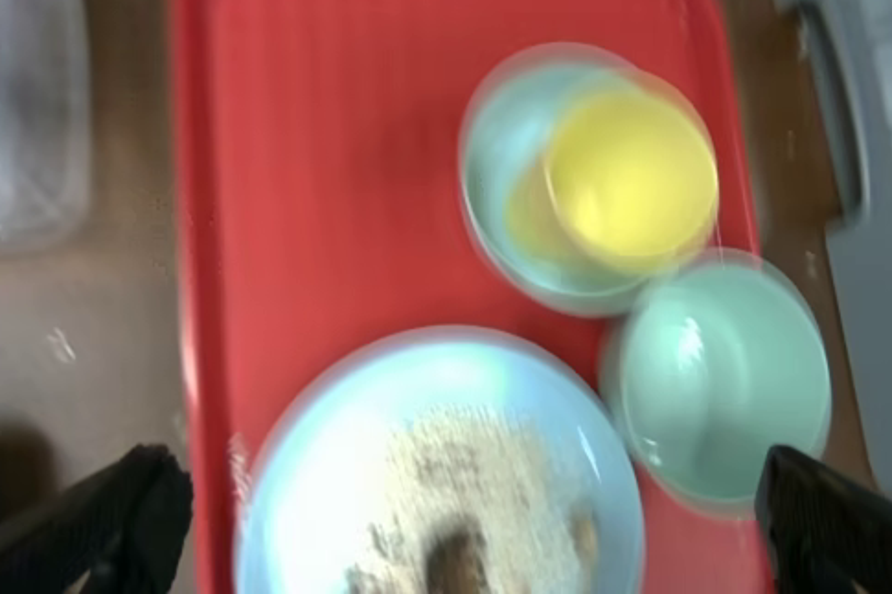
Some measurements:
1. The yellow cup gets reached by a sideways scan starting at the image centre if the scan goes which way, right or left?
Right
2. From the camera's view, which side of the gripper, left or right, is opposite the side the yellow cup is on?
Left
